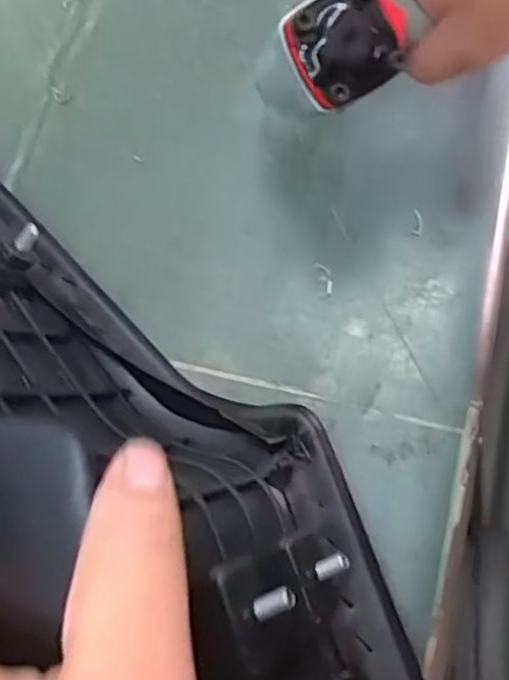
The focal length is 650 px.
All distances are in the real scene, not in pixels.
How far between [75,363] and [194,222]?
0.355 ft

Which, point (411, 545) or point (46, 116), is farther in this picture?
point (46, 116)

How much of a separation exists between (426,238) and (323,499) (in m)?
0.159

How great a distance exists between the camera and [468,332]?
0.358 m

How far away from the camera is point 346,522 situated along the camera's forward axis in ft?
1.025

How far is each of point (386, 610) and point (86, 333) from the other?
0.675 ft

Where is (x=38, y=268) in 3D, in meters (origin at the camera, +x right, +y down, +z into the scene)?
(-0.117, -0.041, 0.374)

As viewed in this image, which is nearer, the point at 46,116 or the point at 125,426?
the point at 125,426

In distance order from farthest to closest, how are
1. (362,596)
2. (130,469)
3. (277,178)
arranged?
(277,178) > (362,596) > (130,469)

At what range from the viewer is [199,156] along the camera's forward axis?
0.409 meters

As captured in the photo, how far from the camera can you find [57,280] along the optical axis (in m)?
0.375

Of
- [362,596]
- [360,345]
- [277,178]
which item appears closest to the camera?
[362,596]

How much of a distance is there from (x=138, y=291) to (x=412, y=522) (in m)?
0.196

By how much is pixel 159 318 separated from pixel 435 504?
181mm

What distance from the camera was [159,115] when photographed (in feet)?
1.387

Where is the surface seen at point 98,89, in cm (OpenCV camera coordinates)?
(-10.2, -16.7, 43.5)

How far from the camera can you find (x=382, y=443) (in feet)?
1.132

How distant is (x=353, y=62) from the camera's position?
0.264 meters

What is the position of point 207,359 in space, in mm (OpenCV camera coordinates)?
(-25, 10, 370)

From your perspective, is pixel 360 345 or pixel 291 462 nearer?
pixel 291 462

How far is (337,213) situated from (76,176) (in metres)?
0.165

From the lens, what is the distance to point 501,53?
282mm

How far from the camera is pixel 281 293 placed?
0.374 metres
